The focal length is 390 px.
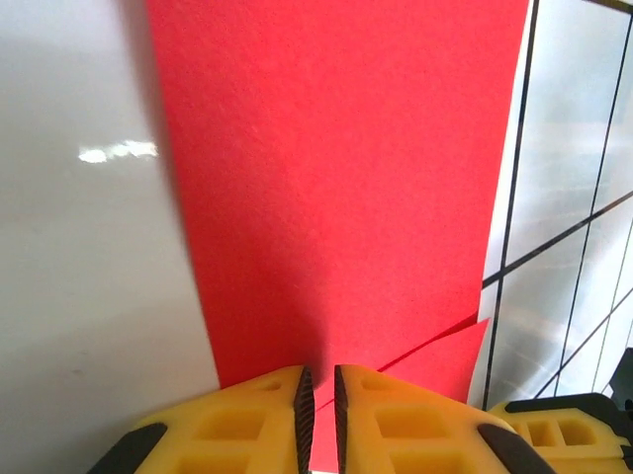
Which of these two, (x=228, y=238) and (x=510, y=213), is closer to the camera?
(x=228, y=238)

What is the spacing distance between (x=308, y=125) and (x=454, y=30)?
52 millimetres

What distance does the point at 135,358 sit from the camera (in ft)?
0.216

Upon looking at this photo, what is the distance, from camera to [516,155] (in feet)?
0.453

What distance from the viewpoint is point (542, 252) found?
17.7 cm

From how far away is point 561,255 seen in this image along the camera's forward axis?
0.638 ft

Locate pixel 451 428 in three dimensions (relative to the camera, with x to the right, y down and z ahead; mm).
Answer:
(22, 31, 63)

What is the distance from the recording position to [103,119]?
55mm

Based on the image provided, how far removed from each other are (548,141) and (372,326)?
0.359 feet

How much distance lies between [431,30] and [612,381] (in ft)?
0.576

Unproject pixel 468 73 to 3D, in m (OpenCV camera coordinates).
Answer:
(0.042, -0.045, 0.105)

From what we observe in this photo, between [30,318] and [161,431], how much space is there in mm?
26

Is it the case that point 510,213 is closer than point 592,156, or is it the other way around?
point 510,213

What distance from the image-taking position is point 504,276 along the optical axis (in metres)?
0.156

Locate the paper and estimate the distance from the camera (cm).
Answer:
(336,178), 8.4 cm

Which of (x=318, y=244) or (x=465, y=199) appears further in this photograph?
(x=465, y=199)

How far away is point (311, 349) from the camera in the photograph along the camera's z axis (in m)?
0.092

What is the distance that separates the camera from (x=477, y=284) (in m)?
0.138
